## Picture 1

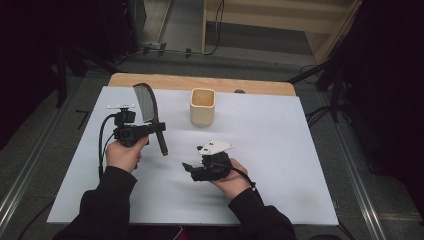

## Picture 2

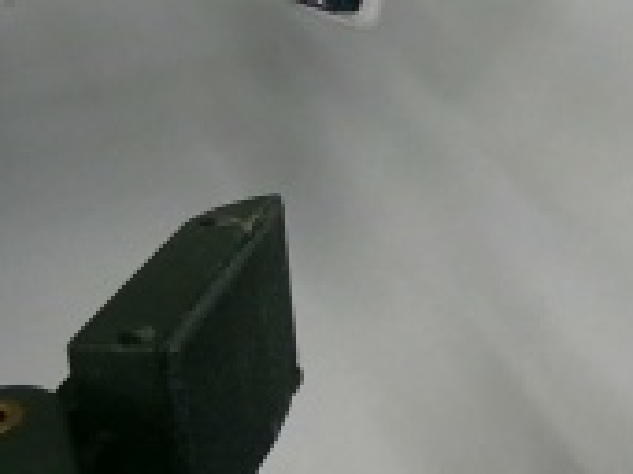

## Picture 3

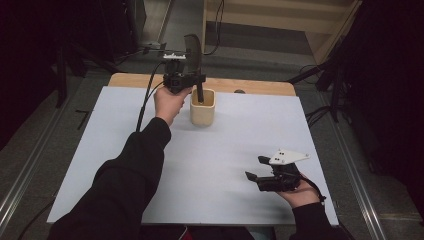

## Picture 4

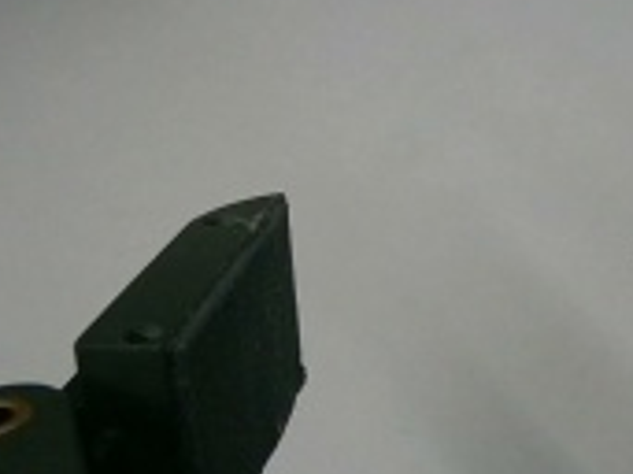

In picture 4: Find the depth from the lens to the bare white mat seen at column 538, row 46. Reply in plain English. From the lens, the bare white mat seen at column 538, row 46 is about 22.2 cm away.
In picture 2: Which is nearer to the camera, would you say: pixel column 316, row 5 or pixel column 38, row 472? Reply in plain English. Of pixel column 38, row 472 and pixel column 316, row 5, the one nearer the lens is pixel column 38, row 472.
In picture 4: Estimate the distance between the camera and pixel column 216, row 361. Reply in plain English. In camera coordinates, pixel column 216, row 361 has a depth of 8.2 cm.
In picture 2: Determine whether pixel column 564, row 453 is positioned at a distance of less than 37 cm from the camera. Yes.
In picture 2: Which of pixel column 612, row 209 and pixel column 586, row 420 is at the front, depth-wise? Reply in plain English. Out of pixel column 612, row 209 and pixel column 586, row 420, closest to the camera is pixel column 586, row 420.
